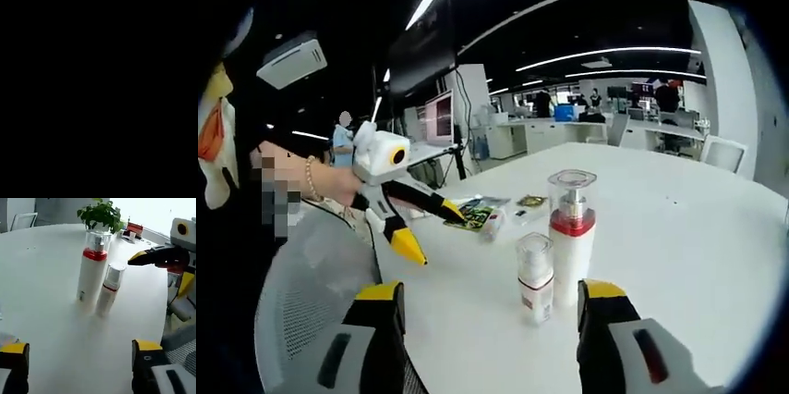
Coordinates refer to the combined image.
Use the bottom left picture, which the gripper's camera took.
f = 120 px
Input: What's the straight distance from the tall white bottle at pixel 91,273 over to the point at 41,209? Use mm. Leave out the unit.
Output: 3761
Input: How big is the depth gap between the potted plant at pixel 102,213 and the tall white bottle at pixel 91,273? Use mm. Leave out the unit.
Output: 536
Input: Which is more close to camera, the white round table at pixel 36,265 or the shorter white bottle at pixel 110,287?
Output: shorter white bottle
